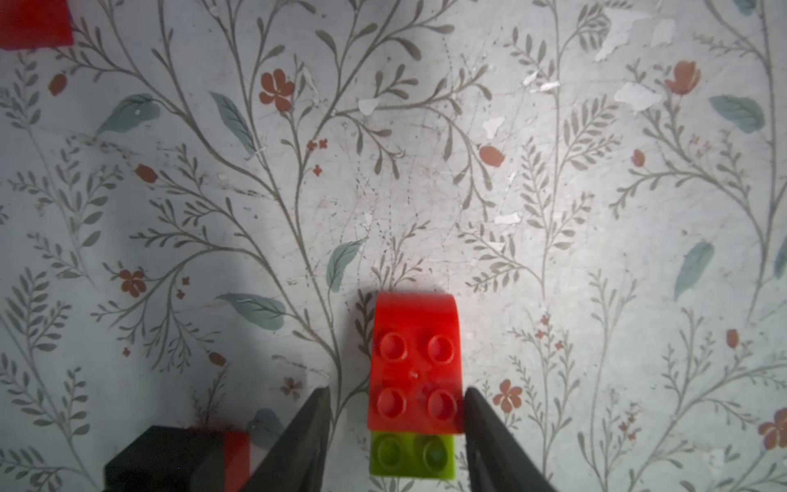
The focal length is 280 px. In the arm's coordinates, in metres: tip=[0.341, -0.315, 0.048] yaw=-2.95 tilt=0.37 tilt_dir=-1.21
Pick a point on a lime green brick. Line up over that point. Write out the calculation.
Lime green brick: at (411, 453)
Going straight down, the gripper lands at: (393, 400)
Gap right in the picture ≈ 0.006 m
Gap up in the picture ≈ -0.015 m
Picture right, in the arm's axes = (cos(yaw), sin(yaw)) = (cos(-2.95), sin(-2.95)) = (-0.982, -0.190)
Picture up, in the arm's axes = (-sin(yaw), cos(yaw)) = (0.190, -0.982)
Move = gap right × picture right + gap up × picture up = 0.006 × (-0.982, -0.190) + (-0.015) × (0.190, -0.982) = (-0.009, 0.014) m
New position = tip + move = (0.341, -0.315) + (-0.009, 0.014) = (0.332, -0.301) m
Distance to move = √((-0.009)² + 0.014²) = 0.017 m
Lined up before the move (within 0.02 m)? 0.017 < 0.02, so yes
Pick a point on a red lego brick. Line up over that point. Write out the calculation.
Red lego brick: at (415, 362)
Going straight down, the gripper lands at: (393, 400)
Gap right in the picture ≈ 0.008 m
Gap up in the picture ≈ 0.013 m
Picture right, in the arm's axes = (cos(yaw), sin(yaw)) = (cos(-2.95), sin(-2.95)) = (-0.982, -0.190)
Picture up, in the arm's axes = (-sin(yaw), cos(yaw)) = (0.190, -0.982)
Move = gap right × picture right + gap up × picture up = 0.008 × (-0.982, -0.190) + 0.013 × (0.190, -0.982) = (-0.005, -0.014) m
New position = tip + move = (0.341, -0.315) + (-0.005, -0.014) = (0.336, -0.329) m
Distance to move = √((-0.005)² + (-0.014)²) = 0.015 m
Lined up before the move (within 0.02 m)? 0.015 < 0.02, so yes
